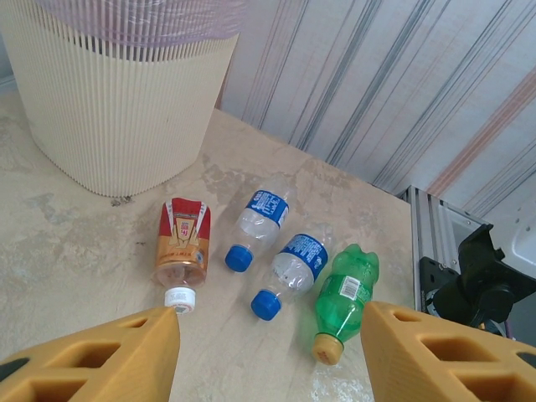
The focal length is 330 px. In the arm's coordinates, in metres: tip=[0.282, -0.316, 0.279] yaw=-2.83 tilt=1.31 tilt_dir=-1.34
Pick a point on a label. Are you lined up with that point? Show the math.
Label: at (265, 203)
Going straight down, the gripper lands: below the picture
Offset right in the picture ~ 0.060 m
Offset up in the picture ~ 0.277 m
Picture right, in the arm's axes = (cos(yaw), sin(yaw)) = (cos(-2.83), sin(-2.83)) = (-0.952, -0.307)
Picture up, in the arm's axes = (-sin(yaw), cos(yaw)) = (0.307, -0.952)
Move = offset right * picture right + offset up * picture up = 0.060 * (-0.952, -0.307) + 0.277 * (0.307, -0.952) = (0.028, -0.282) m
Target = tip + move = (0.282, -0.316) + (0.028, -0.282) = (0.310, -0.598) m
Length of the move = sqrt(0.028**2 + (-0.282)**2) = 0.283 m
Lined up (within 0.02 m)? 0.283 >= 0.02, so no
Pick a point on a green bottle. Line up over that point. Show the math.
Green bottle: at (347, 289)
Going straight down, the gripper lands: below the picture
Offset right in the picture ~ 0.161 m
Offset up in the picture ~ 0.165 m
Picture right, in the arm's axes = (cos(yaw), sin(yaw)) = (cos(-2.83), sin(-2.83)) = (-0.952, -0.307)
Picture up, in the arm's axes = (-sin(yaw), cos(yaw)) = (0.307, -0.952)
Move = offset right * picture right + offset up * picture up = 0.161 * (-0.952, -0.307) + 0.165 * (0.307, -0.952) = (-0.103, -0.207) m
Target = tip + move = (0.282, -0.316) + (-0.103, -0.207) = (0.179, -0.523) m
Length of the move = sqrt((-0.103)**2 + (-0.207)**2) = 0.231 m
Lined up to begin with (within 0.02 m)? 0.231 >= 0.02, so no
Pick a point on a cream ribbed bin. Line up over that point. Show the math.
Cream ribbed bin: at (118, 113)
Going straight down, the gripper lands: below the picture
Offset right in the picture ~ -0.124 m
Offset up in the picture ~ 0.256 m
Picture right, in the arm's axes = (cos(yaw), sin(yaw)) = (cos(-2.83), sin(-2.83)) = (-0.952, -0.307)
Picture up, in the arm's axes = (-sin(yaw), cos(yaw)) = (0.307, -0.952)
Move = offset right * picture right + offset up * picture up = -0.124 * (-0.952, -0.307) + 0.256 * (0.307, -0.952) = (0.197, -0.206) m
Target = tip + move = (0.282, -0.316) + (0.197, -0.206) = (0.479, -0.522) m
Length of the move = sqrt(0.197**2 + (-0.206)**2) = 0.285 m
Lined up to begin with (within 0.02 m)? 0.285 >= 0.02, so no
